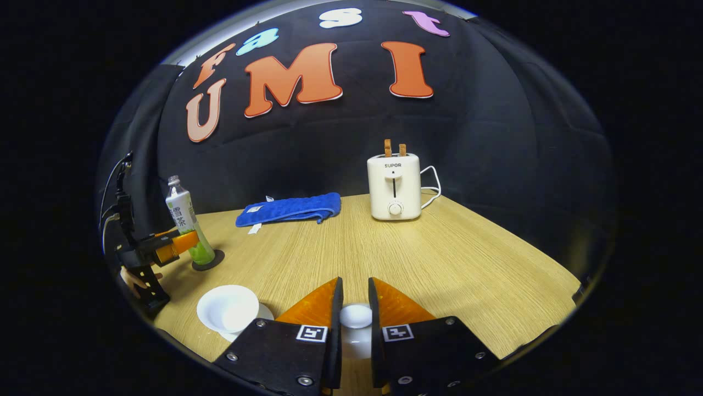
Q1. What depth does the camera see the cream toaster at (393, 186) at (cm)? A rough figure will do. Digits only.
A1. 42

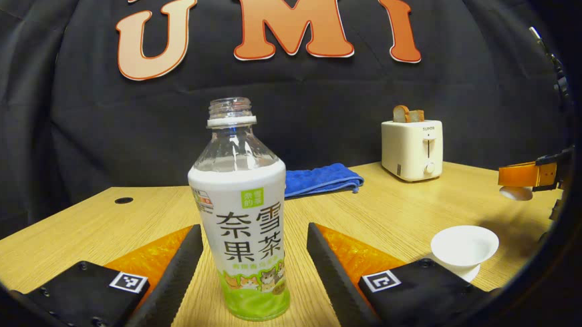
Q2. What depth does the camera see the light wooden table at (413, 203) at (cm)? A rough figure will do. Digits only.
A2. 37

